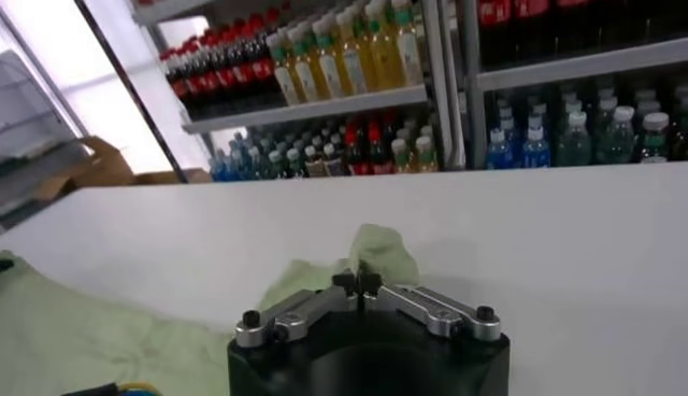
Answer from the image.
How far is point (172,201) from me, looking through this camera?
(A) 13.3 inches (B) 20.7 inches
B
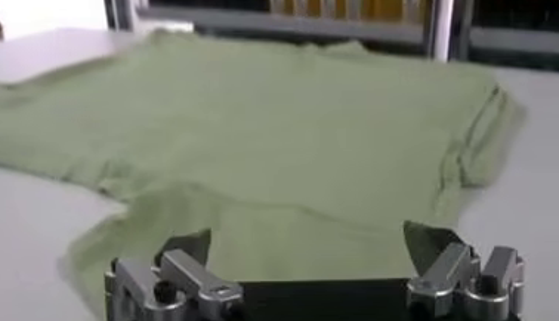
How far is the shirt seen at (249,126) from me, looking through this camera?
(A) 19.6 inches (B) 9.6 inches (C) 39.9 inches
A
